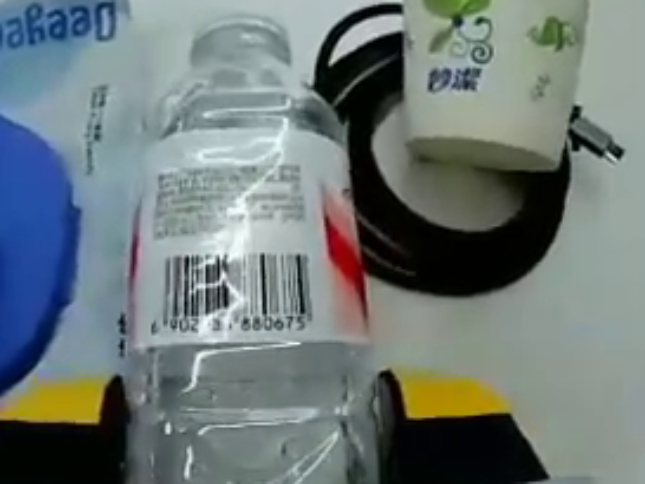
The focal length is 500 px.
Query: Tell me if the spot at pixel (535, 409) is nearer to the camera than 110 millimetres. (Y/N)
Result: N.
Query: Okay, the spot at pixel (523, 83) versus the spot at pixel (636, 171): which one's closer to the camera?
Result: The spot at pixel (523, 83).
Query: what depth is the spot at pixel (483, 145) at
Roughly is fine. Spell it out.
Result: One hundred forty-two millimetres.
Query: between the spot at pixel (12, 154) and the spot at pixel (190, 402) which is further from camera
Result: The spot at pixel (12, 154).
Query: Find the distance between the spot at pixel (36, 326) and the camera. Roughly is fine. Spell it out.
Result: One hundred twenty-three millimetres.
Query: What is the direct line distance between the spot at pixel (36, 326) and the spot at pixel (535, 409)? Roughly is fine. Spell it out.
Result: One hundred fifty-four millimetres.
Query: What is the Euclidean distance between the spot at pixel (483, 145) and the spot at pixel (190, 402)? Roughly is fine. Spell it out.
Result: One hundred six millimetres.
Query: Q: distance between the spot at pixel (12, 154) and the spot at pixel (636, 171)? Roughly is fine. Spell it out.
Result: Two hundred fifty-three millimetres.
